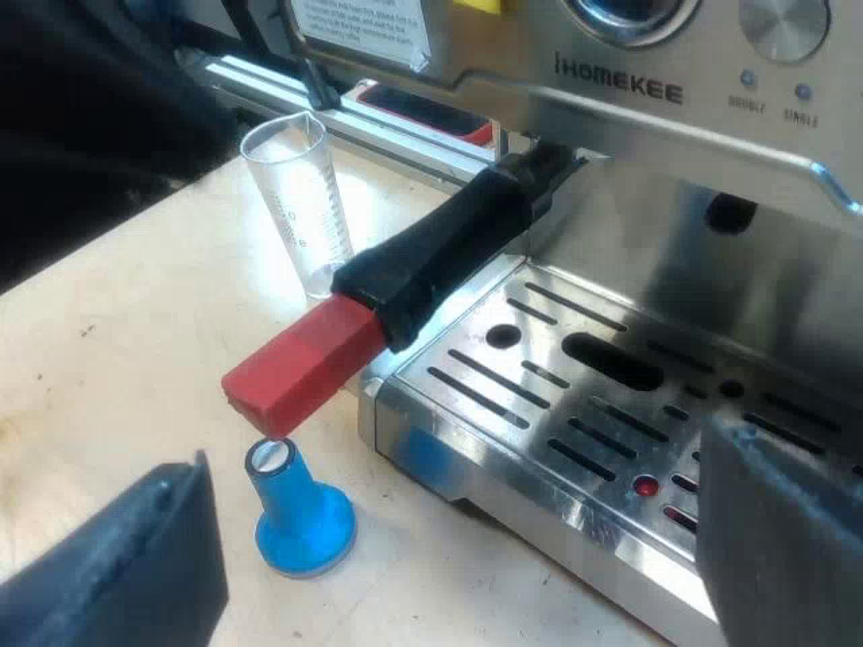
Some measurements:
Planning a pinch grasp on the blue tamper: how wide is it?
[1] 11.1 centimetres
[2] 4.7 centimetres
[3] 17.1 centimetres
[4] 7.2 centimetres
[2]
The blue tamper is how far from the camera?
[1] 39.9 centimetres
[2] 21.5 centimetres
[1]
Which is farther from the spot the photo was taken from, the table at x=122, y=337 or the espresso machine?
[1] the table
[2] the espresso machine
[1]
